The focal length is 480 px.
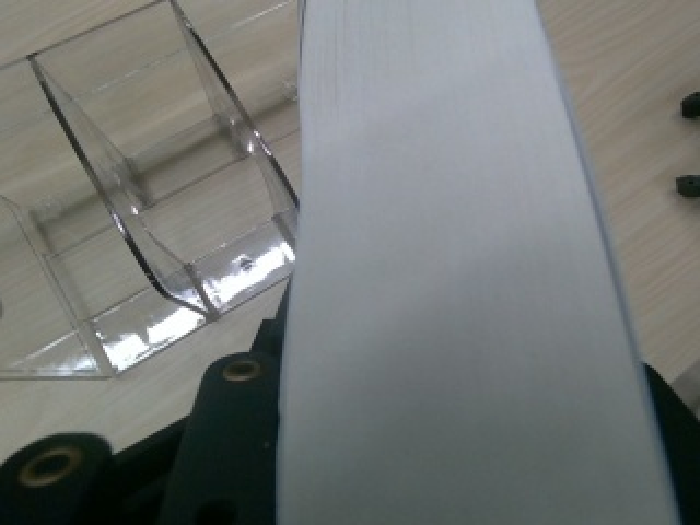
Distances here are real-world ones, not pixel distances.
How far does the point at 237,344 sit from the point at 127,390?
0.081m

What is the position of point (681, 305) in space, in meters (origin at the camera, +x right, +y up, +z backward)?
(0.269, -0.035, -0.378)

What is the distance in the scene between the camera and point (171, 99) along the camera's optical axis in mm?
383

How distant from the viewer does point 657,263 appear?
0.384 metres

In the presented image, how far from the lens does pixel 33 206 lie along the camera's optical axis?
0.357 metres

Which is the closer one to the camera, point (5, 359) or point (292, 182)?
point (5, 359)

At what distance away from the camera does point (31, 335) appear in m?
0.336

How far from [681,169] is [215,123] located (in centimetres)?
39.8

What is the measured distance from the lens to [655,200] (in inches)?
15.61

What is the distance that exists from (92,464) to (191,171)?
0.336 meters

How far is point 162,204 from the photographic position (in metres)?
0.364

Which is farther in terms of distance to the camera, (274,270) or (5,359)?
(274,270)

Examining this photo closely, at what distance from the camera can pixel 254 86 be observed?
1.281 ft

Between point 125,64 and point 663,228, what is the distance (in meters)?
0.420

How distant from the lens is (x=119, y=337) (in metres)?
0.341

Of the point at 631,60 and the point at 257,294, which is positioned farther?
the point at 631,60

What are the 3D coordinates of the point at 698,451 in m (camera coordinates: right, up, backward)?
(0.047, -0.025, -0.062)
